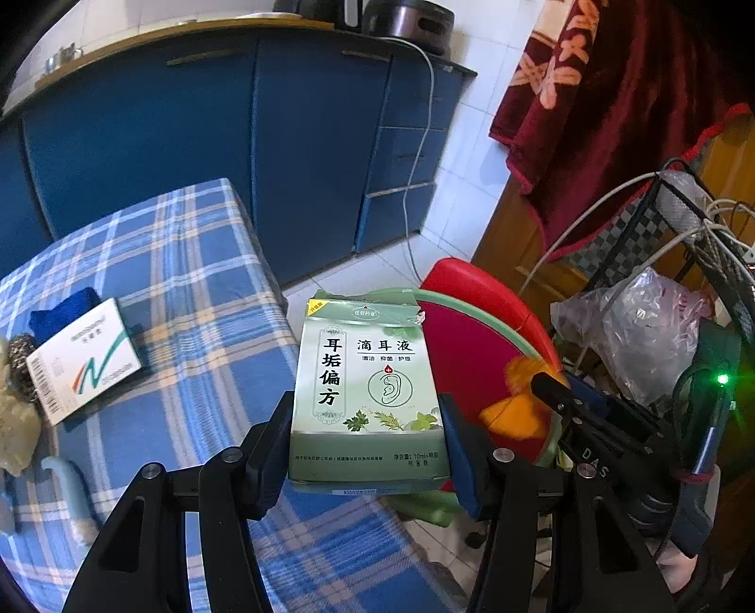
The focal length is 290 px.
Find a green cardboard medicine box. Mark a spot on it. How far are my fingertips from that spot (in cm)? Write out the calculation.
Where the fingertips would meet: pixel (370, 398), depth: about 13.1 cm
Green cardboard medicine box: pixel (368, 392), depth: about 11.0 cm
Ahead = object depth - fingertip depth = 11.0 - 13.1 = -2.1 cm
Right of the fingertips: about -0.1 cm
Down from the fingertips: about -0.8 cm
Distance = sqrt(ahead^2 + right^2 + down^2) = sqrt((-2.1)^2 + (-0.1)^2 + (-0.8)^2) = 2.2 cm
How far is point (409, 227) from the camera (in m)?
1.198
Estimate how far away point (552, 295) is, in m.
0.853
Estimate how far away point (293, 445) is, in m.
0.093
